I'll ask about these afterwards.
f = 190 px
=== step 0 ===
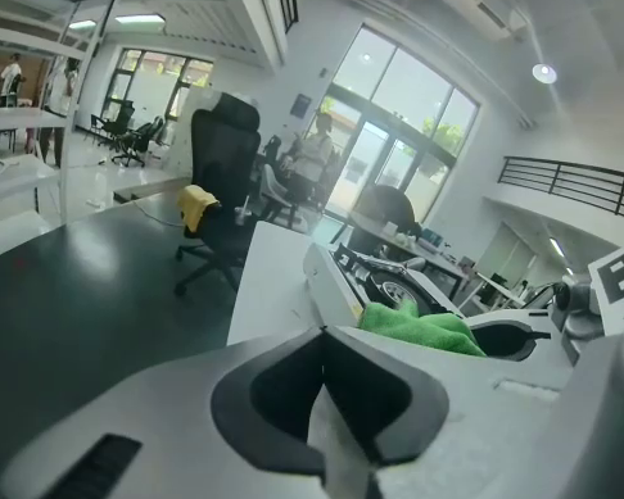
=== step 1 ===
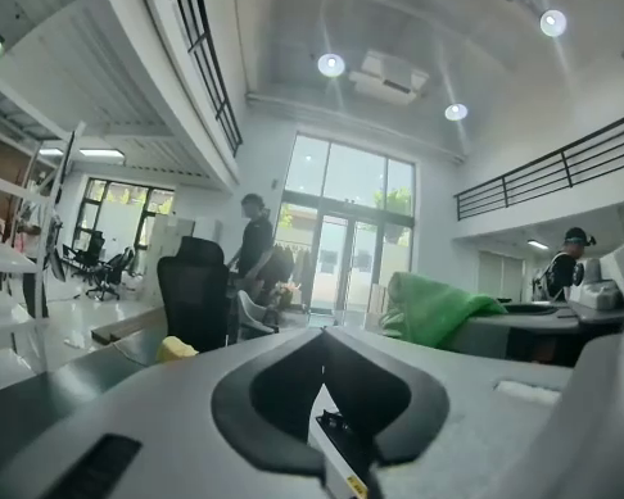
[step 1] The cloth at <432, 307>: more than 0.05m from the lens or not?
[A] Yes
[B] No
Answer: A
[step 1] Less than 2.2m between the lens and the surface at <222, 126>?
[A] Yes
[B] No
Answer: B
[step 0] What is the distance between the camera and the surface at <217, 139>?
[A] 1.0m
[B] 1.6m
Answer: A
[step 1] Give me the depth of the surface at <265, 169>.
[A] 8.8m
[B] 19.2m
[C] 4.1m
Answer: C
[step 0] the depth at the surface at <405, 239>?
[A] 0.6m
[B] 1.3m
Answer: B
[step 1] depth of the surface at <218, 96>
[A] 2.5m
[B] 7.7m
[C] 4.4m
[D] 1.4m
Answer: A
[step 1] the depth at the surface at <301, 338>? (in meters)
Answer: 0.1m
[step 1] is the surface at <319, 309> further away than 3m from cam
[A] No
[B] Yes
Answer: B
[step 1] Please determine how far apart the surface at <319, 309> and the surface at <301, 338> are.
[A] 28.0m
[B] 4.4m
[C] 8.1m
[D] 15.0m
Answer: B
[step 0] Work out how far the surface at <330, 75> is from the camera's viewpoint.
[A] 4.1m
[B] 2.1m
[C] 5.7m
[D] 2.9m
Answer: D
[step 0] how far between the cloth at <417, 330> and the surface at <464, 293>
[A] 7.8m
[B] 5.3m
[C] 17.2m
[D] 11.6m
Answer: B
